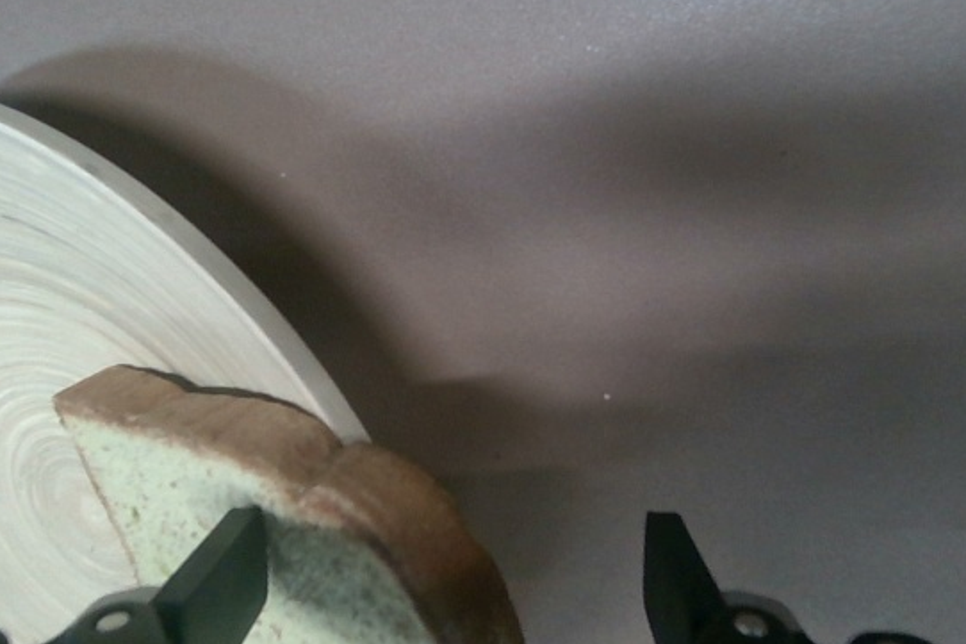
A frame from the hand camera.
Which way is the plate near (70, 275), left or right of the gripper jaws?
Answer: That's left.
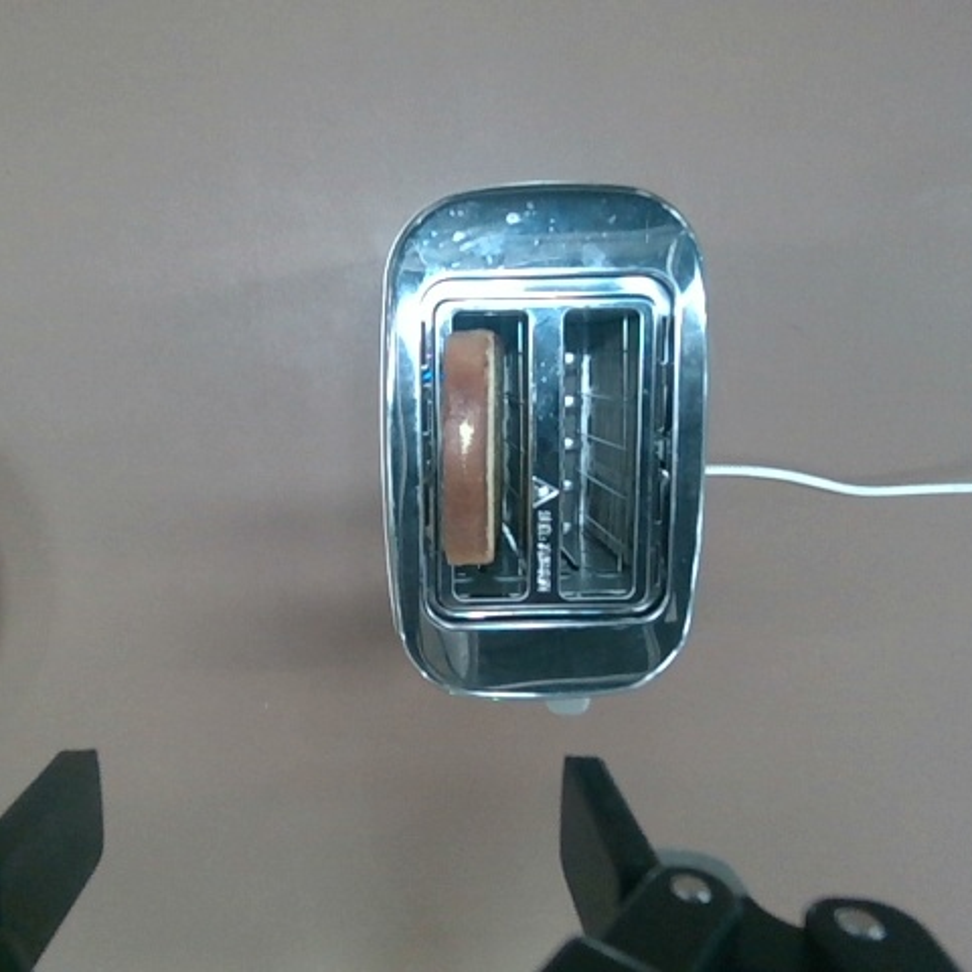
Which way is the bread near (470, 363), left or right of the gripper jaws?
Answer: That's right.
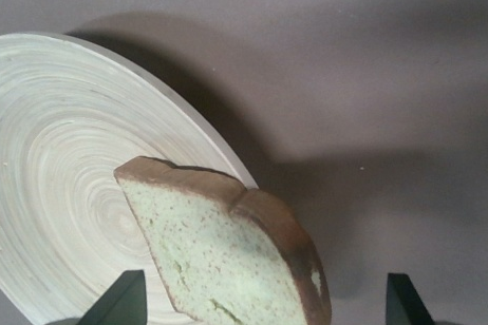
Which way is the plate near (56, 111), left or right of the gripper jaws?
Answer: That's left.
